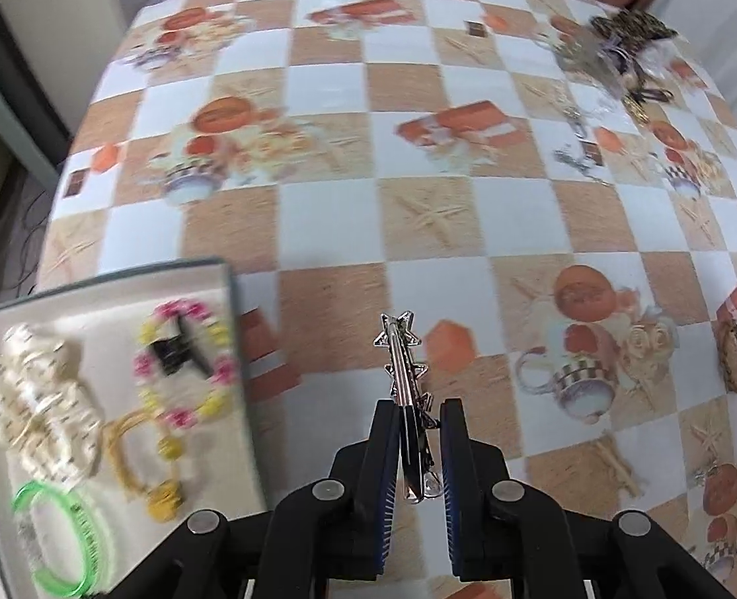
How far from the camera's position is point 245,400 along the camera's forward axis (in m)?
0.188

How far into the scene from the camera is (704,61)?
0.496 m

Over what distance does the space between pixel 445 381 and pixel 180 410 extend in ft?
0.504

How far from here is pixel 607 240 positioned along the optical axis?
0.266 m

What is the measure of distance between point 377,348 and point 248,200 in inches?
5.16

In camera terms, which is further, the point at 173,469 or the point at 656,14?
the point at 656,14

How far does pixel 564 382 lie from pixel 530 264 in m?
0.081

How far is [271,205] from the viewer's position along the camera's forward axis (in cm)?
26.0

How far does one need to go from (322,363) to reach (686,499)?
0.277 meters

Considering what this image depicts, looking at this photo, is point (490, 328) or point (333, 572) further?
point (490, 328)

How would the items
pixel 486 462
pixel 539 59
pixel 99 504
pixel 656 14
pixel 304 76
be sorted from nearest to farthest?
pixel 486 462 < pixel 99 504 < pixel 304 76 < pixel 539 59 < pixel 656 14

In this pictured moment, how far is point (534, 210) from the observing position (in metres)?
0.269

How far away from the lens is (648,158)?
301 mm

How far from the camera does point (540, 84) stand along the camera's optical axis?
31.9cm

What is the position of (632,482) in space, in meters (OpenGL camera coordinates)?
(0.170, -0.122, -0.207)

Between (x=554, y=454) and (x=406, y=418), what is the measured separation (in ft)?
0.482

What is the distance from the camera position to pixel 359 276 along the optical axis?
0.246 m

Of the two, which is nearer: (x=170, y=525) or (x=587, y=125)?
(x=170, y=525)

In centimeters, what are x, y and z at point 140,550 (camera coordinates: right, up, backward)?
(-13.9, -14.3, -17.8)

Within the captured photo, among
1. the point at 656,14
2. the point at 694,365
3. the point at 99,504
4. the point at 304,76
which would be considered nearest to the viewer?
the point at 99,504

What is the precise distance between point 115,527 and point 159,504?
4.3 centimetres

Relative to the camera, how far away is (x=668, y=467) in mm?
210

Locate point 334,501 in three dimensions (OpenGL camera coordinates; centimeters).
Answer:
(-0.7, -3.8, -7.0)
